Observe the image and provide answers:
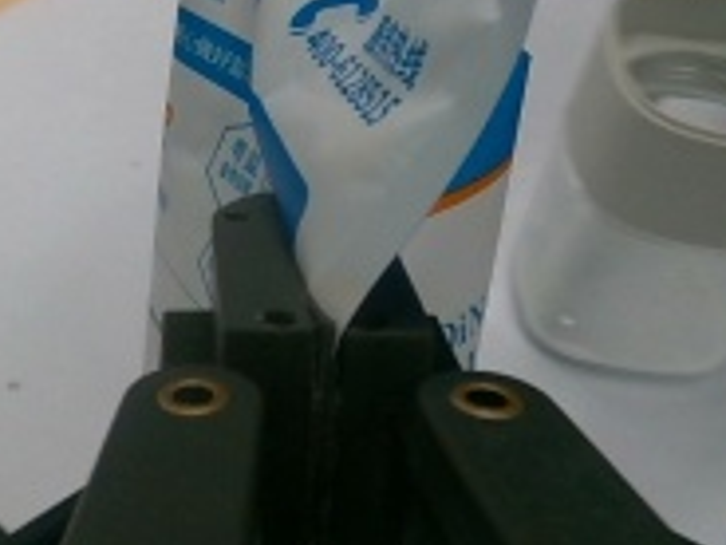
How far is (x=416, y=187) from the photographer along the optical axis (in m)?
0.102

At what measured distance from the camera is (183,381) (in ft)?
0.258

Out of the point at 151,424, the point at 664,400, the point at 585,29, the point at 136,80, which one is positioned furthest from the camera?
the point at 585,29

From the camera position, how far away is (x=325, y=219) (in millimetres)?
106

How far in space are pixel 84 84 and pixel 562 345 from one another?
9.18 inches

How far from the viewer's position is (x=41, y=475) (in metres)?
0.251

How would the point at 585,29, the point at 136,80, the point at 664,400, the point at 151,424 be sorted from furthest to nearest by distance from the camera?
the point at 585,29 → the point at 136,80 → the point at 664,400 → the point at 151,424

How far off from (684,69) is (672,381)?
0.103 metres

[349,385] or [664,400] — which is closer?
[349,385]

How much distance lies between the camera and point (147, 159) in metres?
0.348

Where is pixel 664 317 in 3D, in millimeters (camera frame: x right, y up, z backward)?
(92, -14, -282)

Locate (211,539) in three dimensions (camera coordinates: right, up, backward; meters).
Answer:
(-0.011, -0.019, -0.059)

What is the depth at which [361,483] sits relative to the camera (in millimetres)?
89

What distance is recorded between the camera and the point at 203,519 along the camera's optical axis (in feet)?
0.201

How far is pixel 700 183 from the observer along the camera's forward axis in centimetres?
23.9

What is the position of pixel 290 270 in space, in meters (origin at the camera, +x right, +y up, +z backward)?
(-0.009, 0.000, -0.100)

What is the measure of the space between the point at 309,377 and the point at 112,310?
0.226 m

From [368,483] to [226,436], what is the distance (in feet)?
0.074

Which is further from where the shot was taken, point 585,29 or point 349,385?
point 585,29

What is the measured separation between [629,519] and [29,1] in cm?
42.4

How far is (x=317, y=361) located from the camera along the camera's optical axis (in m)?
0.091

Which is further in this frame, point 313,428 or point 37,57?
point 37,57
